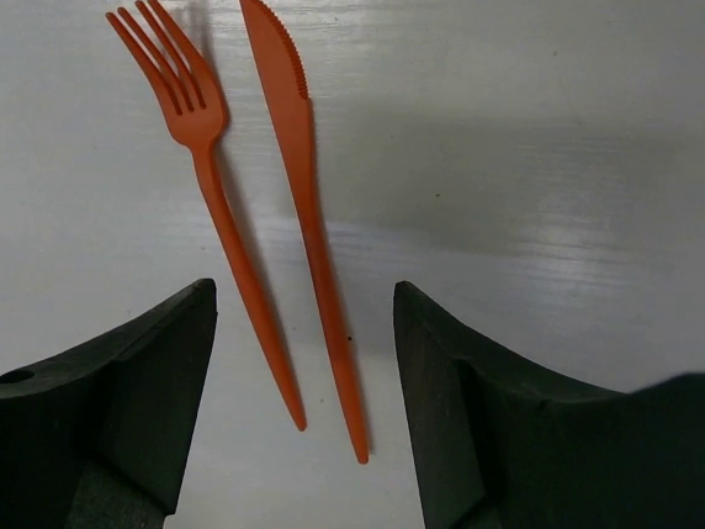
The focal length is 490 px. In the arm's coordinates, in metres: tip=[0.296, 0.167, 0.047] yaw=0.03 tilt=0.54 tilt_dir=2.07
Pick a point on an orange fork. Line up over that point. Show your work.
Orange fork: at (206, 173)
Going straight down, the gripper lands at: (324, 256)
Error right in the image ≈ -0.041 m
Error up in the image ≈ 0.028 m
Image right, in the arm's axes = (cos(yaw), sin(yaw)) = (cos(0.03), sin(0.03)) = (1.000, 0.030)
Image up, in the arm's axes = (-sin(yaw), cos(yaw)) = (-0.030, 1.000)
Move = error right * image right + error up * image up = -0.041 * (1.000, 0.030) + 0.028 * (-0.030, 1.000) = (-0.042, 0.027) m
Goal = tip + move = (0.296, 0.167) + (-0.042, 0.027) = (0.254, 0.194) m
Distance to move = sqrt((-0.042)^2 + 0.027^2) = 0.050 m
Already lined up (within 0.02 m)? 0.050 >= 0.02, so no
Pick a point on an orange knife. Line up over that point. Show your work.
Orange knife: at (305, 184)
Going straight down, the gripper lands at: (324, 256)
Error right in the image ≈ -0.007 m
Error up in the image ≈ 0.026 m
Image right, in the arm's axes = (cos(yaw), sin(yaw)) = (cos(0.03), sin(0.03)) = (1.000, 0.030)
Image up, in the arm's axes = (-sin(yaw), cos(yaw)) = (-0.030, 1.000)
Move = error right * image right + error up * image up = -0.007 * (1.000, 0.030) + 0.026 * (-0.030, 1.000) = (-0.008, 0.026) m
Goal = tip + move = (0.296, 0.167) + (-0.008, 0.026) = (0.288, 0.193) m
Distance to move = sqrt((-0.008)^2 + 0.026^2) = 0.027 m
Already lined up (within 0.02 m)? 0.027 >= 0.02, so no
